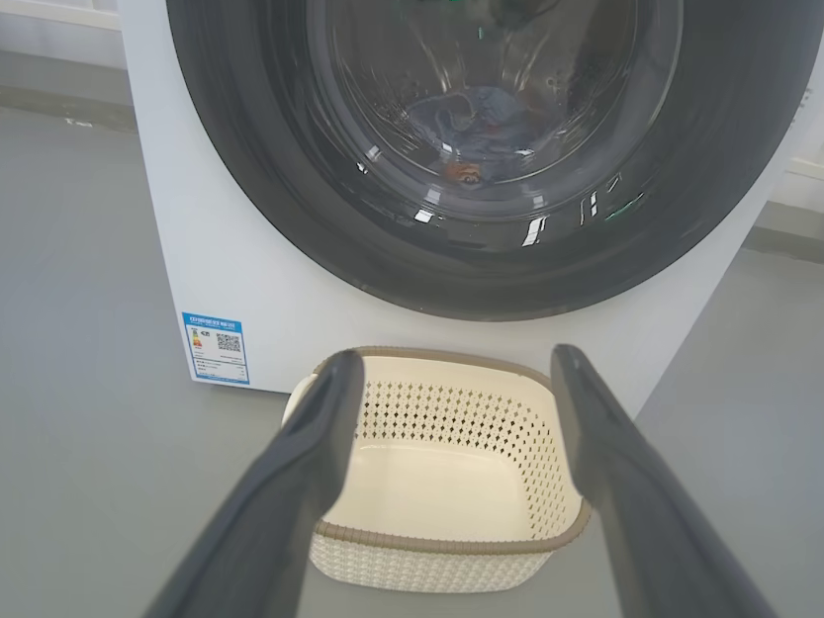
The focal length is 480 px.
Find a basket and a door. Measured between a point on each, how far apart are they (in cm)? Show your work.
Basket: pixel (442, 563), depth: about 38.8 cm
Door: pixel (759, 127), depth: about 37.1 cm
Difference across the image: about 42.8 cm
Depth difference = 38.8 - 37.1 = 1.7 cm
Total distance = sqrt(difference across the image^2 + depth difference^2) = sqrt(42.8^2 + 1.7^2) = 42.8 cm
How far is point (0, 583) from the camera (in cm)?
39.2
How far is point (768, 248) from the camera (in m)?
1.359
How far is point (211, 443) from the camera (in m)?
0.545
